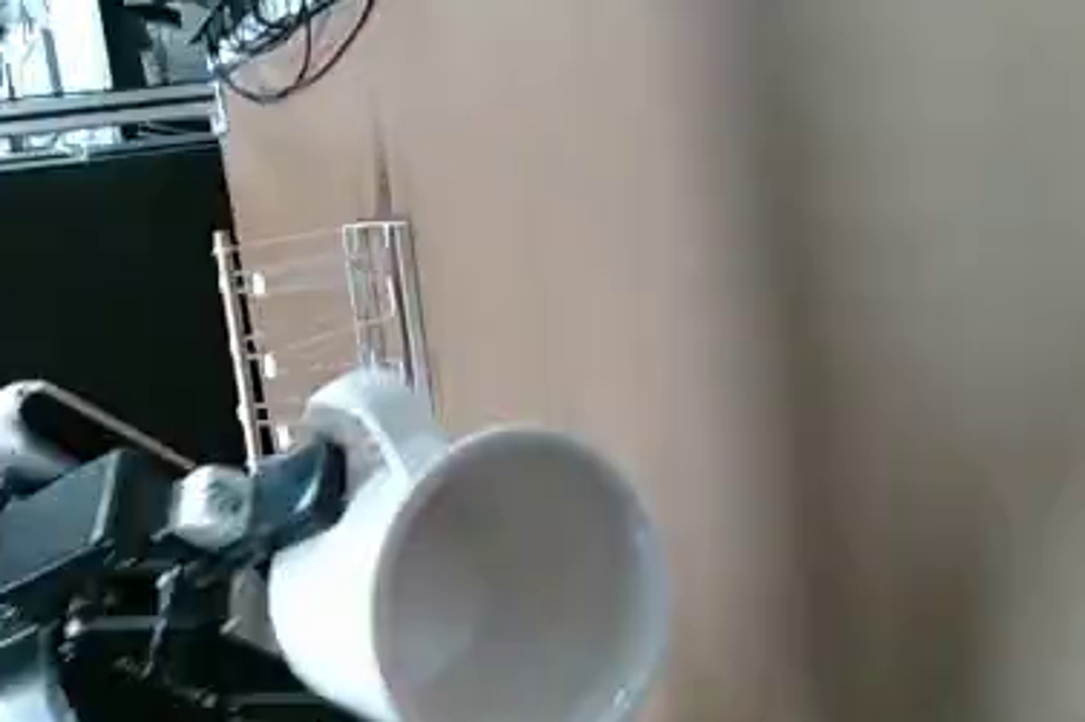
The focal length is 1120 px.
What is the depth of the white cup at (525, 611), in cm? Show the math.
Actual size: about 10.0 cm
Endpoints: (314, 538), (659, 658)
Size in pixels = sqrt((659 - 314)^2 + (658 - 538)^2) = 365 px
Distance from the camera = focal length * actual size / size in pixels = 1120 * 10.0 / 365 = 30.7 cm
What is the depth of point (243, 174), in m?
1.497
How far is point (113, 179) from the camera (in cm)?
150.3
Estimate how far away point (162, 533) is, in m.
0.316
